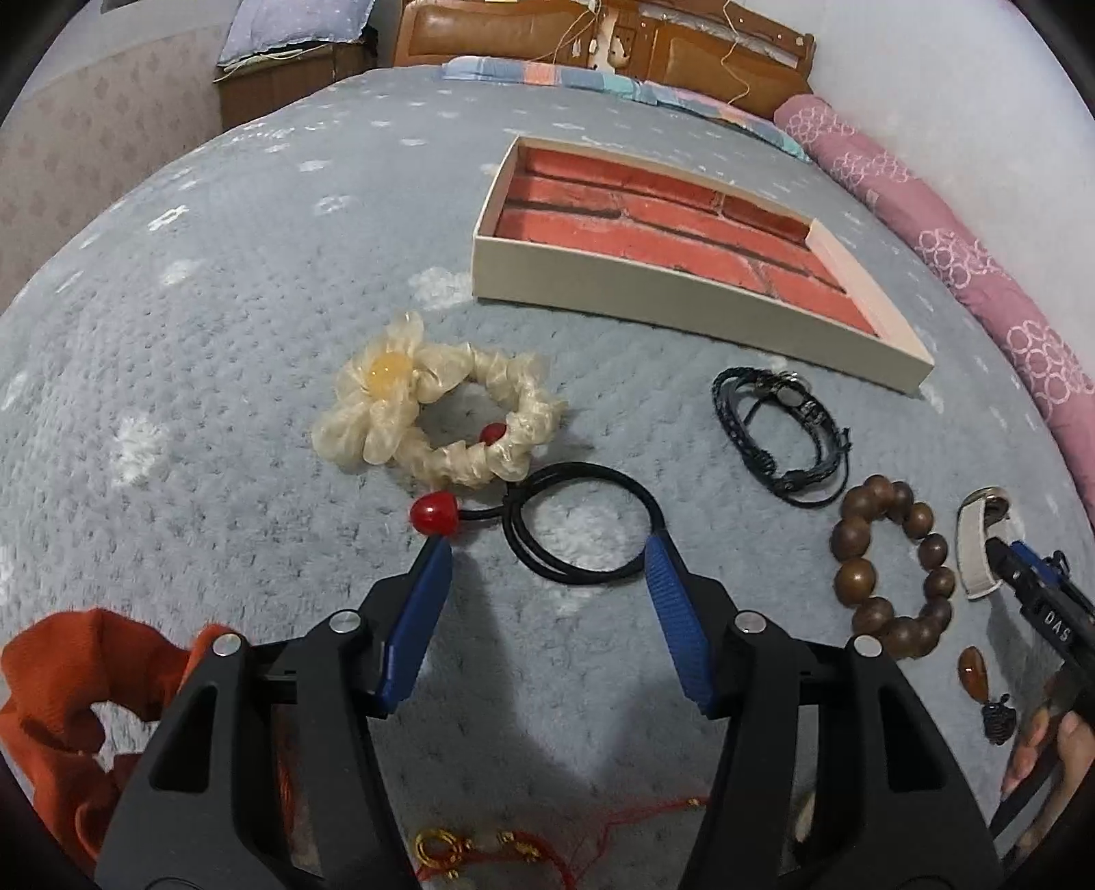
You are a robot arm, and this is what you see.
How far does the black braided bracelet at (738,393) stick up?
1.6cm.

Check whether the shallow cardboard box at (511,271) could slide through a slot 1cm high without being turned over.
No.

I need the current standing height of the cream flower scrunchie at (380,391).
2.5cm.

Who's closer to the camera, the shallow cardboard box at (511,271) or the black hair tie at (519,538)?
The black hair tie.

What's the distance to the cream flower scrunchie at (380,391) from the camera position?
13.8cm.

